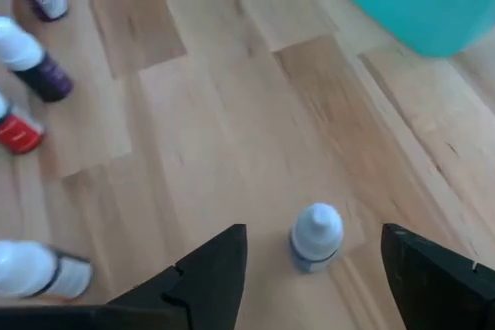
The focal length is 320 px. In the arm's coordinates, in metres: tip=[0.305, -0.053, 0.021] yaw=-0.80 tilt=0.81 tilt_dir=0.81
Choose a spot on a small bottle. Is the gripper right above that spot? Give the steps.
Small bottle: at (18, 51)
Spot straight below the gripper: (315, 236)
Gap right in the picture ≈ -0.129 m
Gap up in the picture ≈ 0.082 m
Picture right, in the arm's axes = (cos(yaw), sin(yaw)) = (cos(-0.80), sin(-0.80)) = (0.697, -0.717)
Picture up, in the arm's axes = (-sin(yaw), cos(yaw)) = (0.717, 0.697)
Move = gap right × picture right + gap up × picture up = -0.129 × (0.697, -0.717) + 0.082 × (0.717, 0.697) = (-0.031, 0.150) m
Goal = tip + move = (0.305, -0.053) + (-0.031, 0.150) = (0.274, 0.097) m
Length of the move = √((-0.031)² + 0.150²) = 0.153 m
Lined up (within 0.02 m)? 0.153 ≥ 0.02, so no
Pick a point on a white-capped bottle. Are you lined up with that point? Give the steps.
White-capped bottle: at (23, 269)
Spot straight below the gripper: (315, 236)
Gap right in the picture ≈ -0.092 m
Gap up in the picture ≈ -0.012 m
Picture right, in the arm's axes = (cos(yaw), sin(yaw)) = (cos(-0.80), sin(-0.80)) = (0.697, -0.717)
Picture up, in the arm's axes = (-sin(yaw), cos(yaw)) = (0.717, 0.697)
Move = gap right × picture right + gap up × picture up = -0.092 × (0.697, -0.717) + (-0.012) × (0.717, 0.697) = (-0.073, 0.058) m
Goal = tip + move = (0.305, -0.053) + (-0.073, 0.058) = (0.232, 0.005) m
Length of the move = √((-0.073)² + 0.058²) = 0.093 m
Lined up (within 0.02 m)? 0.093 ≥ 0.02, so no
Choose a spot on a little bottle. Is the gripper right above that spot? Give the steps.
Little bottle: at (5, 124)
Spot straight below the gripper: (315, 236)
Gap right in the picture ≈ -0.134 m
Gap up in the picture ≈ 0.052 m
Picture right, in the arm's axes = (cos(yaw), sin(yaw)) = (cos(-0.80), sin(-0.80)) = (0.697, -0.717)
Picture up, in the arm's axes = (-sin(yaw), cos(yaw)) = (0.717, 0.697)
Move = gap right × picture right + gap up × picture up = -0.134 × (0.697, -0.717) + 0.052 × (0.717, 0.697) = (-0.056, 0.132) m
Goal = tip + move = (0.305, -0.053) + (-0.056, 0.132) = (0.249, 0.079) m
Length of the move = √((-0.056)² + 0.132²) = 0.143 m
Lined up (within 0.02 m)? 0.143 ≥ 0.02, so no
